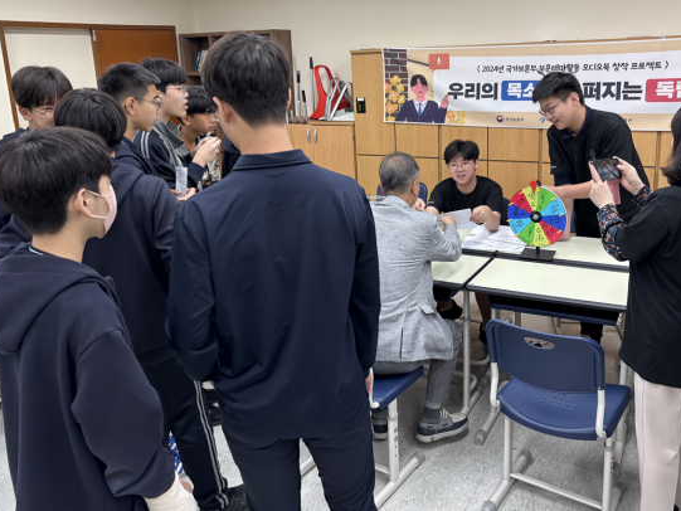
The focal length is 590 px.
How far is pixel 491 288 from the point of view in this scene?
2464 millimetres

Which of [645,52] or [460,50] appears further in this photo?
[460,50]

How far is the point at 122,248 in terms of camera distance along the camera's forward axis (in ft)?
5.62

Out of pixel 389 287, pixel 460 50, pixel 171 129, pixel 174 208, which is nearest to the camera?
pixel 174 208

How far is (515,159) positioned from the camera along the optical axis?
16.0 ft

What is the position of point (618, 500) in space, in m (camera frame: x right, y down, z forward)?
(1.04, 0.92, 2.16)

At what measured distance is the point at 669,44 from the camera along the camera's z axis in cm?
410

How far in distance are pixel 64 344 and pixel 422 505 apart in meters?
1.64

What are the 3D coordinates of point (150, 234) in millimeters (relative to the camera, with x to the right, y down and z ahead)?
(-555, -61, 1741)

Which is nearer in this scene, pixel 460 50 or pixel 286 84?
pixel 286 84

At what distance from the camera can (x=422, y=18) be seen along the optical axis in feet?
18.2

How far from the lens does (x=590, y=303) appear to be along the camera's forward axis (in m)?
2.24

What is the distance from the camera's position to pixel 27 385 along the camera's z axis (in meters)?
1.07

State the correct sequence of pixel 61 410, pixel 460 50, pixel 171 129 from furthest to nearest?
pixel 460 50
pixel 171 129
pixel 61 410

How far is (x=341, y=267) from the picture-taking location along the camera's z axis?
126 centimetres

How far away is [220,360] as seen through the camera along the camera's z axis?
1.35 meters

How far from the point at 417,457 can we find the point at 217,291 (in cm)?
158

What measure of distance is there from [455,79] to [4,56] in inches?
155

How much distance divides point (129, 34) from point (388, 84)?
2875 mm

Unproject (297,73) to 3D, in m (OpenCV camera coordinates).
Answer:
(-0.45, -1.92, 6.21)

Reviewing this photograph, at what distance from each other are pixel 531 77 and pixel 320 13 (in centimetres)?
251

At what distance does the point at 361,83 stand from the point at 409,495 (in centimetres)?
411
